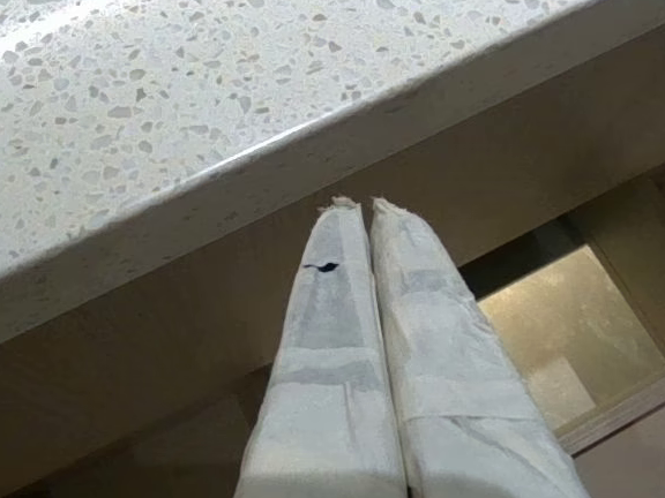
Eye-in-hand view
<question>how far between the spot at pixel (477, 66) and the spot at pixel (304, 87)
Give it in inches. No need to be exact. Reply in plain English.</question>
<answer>The direct distance between the spot at pixel (477, 66) and the spot at pixel (304, 87) works out to 2 inches.</answer>
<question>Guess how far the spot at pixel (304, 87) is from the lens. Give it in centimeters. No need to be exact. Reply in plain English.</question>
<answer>Looking through the camera, the spot at pixel (304, 87) is about 20 centimeters away.</answer>
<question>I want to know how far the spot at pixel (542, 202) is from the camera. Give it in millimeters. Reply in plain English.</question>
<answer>The spot at pixel (542, 202) appears at a camera distance of 405 millimeters.</answer>
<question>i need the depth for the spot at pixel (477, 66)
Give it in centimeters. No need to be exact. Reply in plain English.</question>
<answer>The distance between the lens and the spot at pixel (477, 66) is 21 centimeters.</answer>
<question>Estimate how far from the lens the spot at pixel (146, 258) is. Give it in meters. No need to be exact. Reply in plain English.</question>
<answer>The estimated depth of the spot at pixel (146, 258) from the camera is 0.20 meters.</answer>
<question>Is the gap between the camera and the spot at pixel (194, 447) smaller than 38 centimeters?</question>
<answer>No.</answer>
